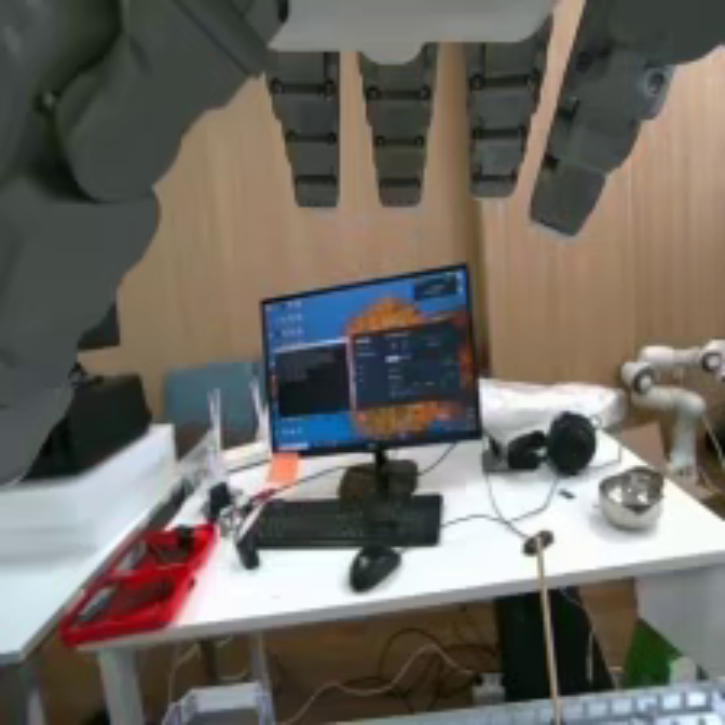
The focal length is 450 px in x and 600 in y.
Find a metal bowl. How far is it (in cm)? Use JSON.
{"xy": [629, 500], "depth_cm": 83.1}
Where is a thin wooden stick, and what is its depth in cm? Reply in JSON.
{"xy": [548, 629], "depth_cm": 39.2}
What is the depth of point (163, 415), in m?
2.936
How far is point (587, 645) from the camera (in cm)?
100.4
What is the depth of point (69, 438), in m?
1.076
